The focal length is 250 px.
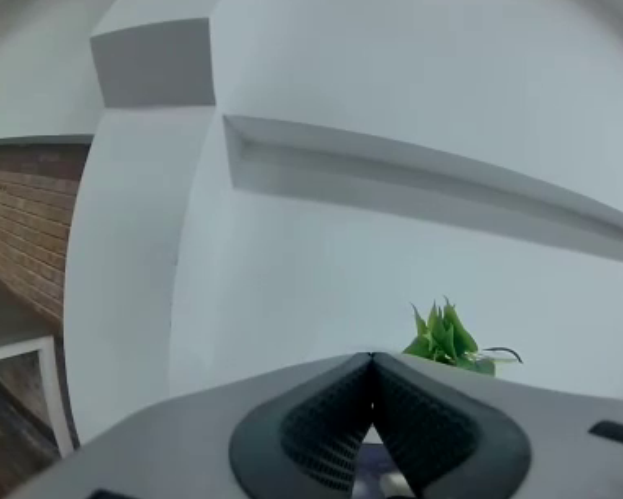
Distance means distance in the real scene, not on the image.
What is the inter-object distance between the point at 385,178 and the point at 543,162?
18.77 inches

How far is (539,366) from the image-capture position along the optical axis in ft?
1.897

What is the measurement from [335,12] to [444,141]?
52.2 centimetres

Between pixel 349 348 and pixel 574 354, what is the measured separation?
0.875m

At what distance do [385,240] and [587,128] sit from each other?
2.766ft

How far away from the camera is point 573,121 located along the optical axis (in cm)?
45.5

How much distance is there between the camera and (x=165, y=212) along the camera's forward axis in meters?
0.545

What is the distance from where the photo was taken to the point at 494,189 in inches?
24.79

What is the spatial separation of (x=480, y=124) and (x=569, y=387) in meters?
1.042

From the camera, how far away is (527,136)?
1.566 ft

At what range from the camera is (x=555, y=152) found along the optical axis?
46.4cm

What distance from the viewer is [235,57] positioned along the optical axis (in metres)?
0.540

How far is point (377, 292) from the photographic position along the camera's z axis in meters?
0.664

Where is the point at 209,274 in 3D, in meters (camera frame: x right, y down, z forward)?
(-0.279, 0.069, 0.676)

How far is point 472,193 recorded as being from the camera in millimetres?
644

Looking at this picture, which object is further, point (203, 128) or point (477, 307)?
point (477, 307)

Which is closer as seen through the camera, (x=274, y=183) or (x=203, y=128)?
(x=203, y=128)

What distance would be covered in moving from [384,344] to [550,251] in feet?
2.178

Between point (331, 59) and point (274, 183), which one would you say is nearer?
point (331, 59)

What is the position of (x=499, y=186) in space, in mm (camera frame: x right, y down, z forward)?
(574, -196, 600)

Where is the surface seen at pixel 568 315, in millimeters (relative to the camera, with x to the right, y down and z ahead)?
(899, 262, 570)
